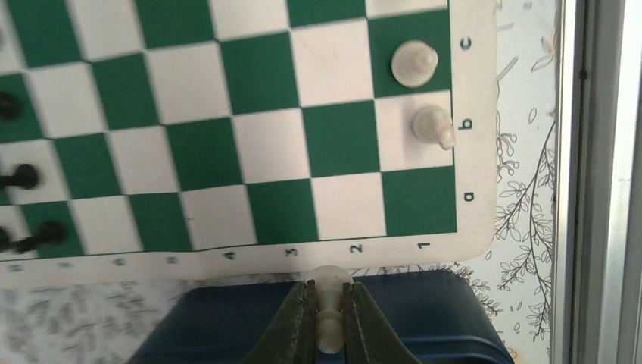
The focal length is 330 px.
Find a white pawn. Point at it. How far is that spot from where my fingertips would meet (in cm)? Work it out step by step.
Where the fingertips would meet: at (328, 299), depth ≈ 9.5 cm
White pawn: at (416, 60), depth ≈ 14.7 cm
Forward = object depth - fingertip depth = 14.7 - 9.5 = 5.2 cm
Right of the fingertips ≈ 4.0 cm
Down from the fingertips ≈ -8.9 cm
Straight-line distance = sqrt(forward^2 + right^2 + down^2) = sqrt(5.2^2 + 4.0^2 + (-8.9)^2) = 11.1 cm
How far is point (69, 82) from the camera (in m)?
0.176
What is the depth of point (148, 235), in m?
0.196
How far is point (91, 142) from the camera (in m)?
0.184
